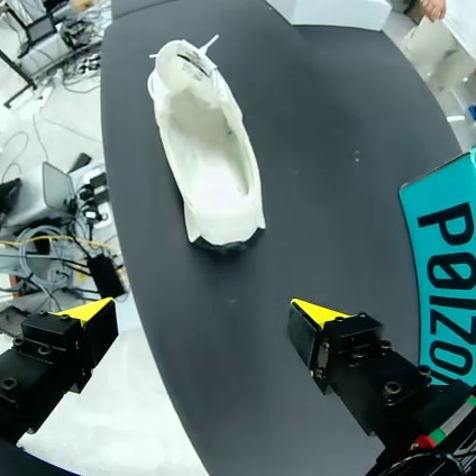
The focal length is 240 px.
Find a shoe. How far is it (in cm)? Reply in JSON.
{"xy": [213, 216], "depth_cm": 18.8}
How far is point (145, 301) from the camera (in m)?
0.283
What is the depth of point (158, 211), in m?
0.300
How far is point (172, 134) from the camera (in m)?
0.229
